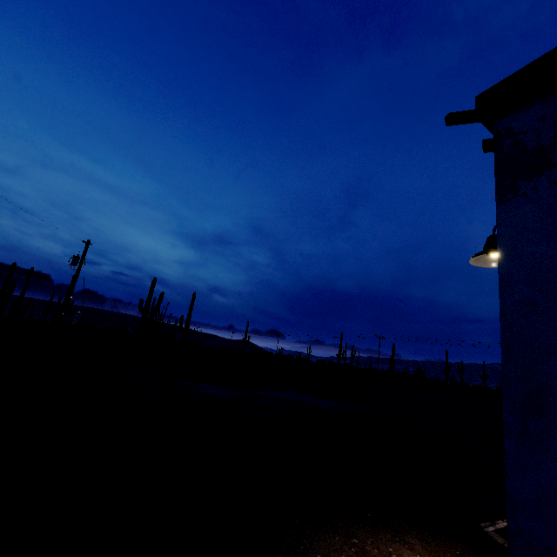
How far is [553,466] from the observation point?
1.45 m

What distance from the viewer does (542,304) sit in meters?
1.66

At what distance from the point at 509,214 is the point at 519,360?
983mm

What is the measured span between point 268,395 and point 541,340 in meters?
16.3

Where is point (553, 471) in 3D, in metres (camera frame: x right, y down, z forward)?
(1.43, 1.00, 1.45)

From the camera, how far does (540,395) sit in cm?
156

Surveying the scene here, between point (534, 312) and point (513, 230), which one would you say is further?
point (513, 230)

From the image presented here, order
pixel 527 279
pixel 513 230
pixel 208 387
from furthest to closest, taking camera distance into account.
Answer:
pixel 208 387
pixel 513 230
pixel 527 279

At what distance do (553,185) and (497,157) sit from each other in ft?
1.57

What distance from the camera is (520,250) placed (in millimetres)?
1822

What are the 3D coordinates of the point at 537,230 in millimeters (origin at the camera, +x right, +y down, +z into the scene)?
(1646, -307, 1771)

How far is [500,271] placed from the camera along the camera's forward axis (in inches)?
74.2

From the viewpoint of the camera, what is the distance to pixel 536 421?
5.08 ft

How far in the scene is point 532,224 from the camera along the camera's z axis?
71.0 inches

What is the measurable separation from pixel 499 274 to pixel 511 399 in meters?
0.79

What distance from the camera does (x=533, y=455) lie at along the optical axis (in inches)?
60.1

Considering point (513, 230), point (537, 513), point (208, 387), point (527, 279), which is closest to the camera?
point (537, 513)

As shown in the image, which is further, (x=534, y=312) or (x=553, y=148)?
(x=553, y=148)

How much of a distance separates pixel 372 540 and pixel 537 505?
2.93 m

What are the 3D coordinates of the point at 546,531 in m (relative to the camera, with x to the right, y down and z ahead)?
(1.36, 1.29, 1.42)

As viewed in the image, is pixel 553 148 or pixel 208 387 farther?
pixel 208 387

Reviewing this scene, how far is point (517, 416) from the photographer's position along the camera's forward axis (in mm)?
1622

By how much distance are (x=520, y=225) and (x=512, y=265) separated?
271mm
